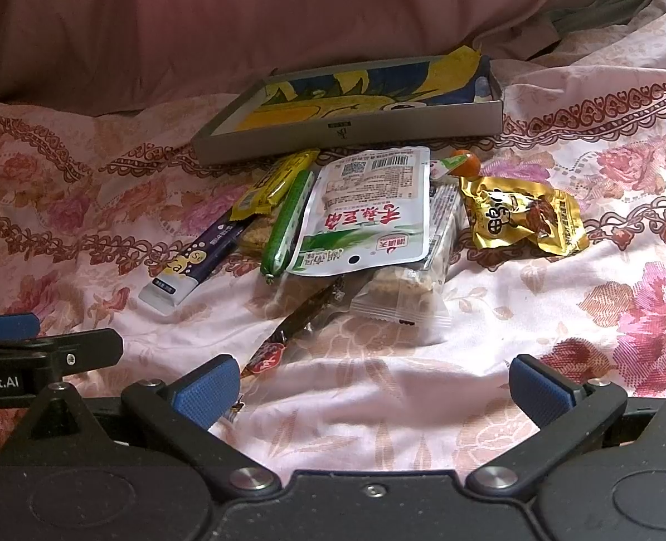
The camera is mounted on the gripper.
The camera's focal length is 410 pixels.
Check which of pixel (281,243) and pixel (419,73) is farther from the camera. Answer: pixel (419,73)
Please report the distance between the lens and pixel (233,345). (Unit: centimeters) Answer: 27 cm
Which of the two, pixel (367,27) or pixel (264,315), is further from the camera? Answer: pixel (367,27)
